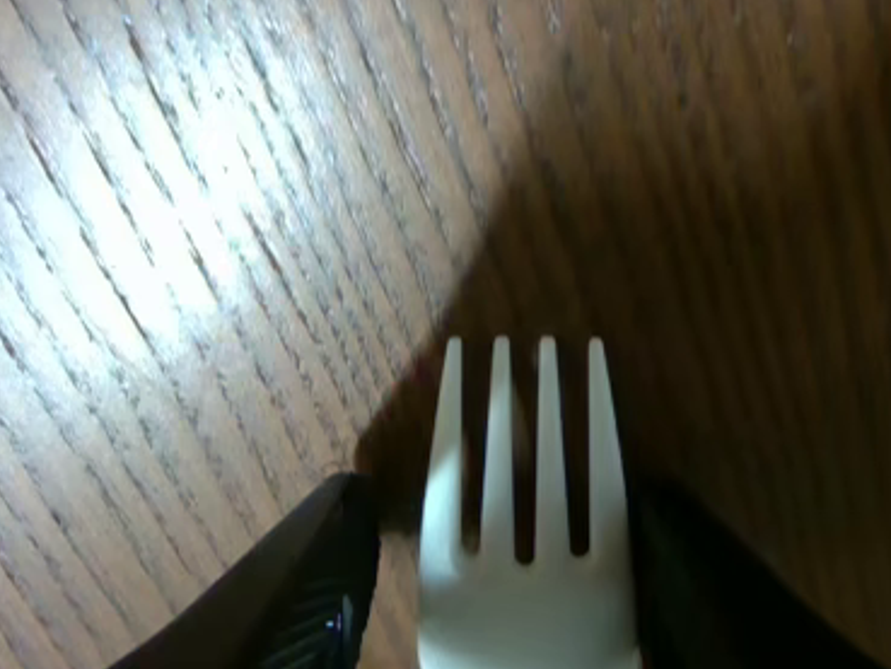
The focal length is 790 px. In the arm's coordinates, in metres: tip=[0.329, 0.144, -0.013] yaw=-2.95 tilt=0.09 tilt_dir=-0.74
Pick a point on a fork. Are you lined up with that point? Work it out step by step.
Fork: pixel (513, 614)
Going straight down, the gripper lands at: (485, 515)
Offset right in the image ≈ 0.004 m
Offset up in the image ≈ 0.001 m
Image right, in the arm's axes = (cos(yaw), sin(yaw)) = (cos(-2.95), sin(-2.95)) = (-0.982, -0.190)
Image up, in the arm's axes = (-sin(yaw), cos(yaw)) = (0.190, -0.982)
Move = offset right * image right + offset up * image up = 0.004 * (-0.982, -0.190) + 0.001 * (0.190, -0.982) = (-0.004, -0.002) m
Target = tip + move = (0.329, 0.144) + (-0.004, -0.002) = (0.325, 0.142) m
Length of the move = sqrt((-0.004)^2 + (-0.002)^2) = 0.004 m
Lined up (within 0.02 m)? 0.004 < 0.02, so yes
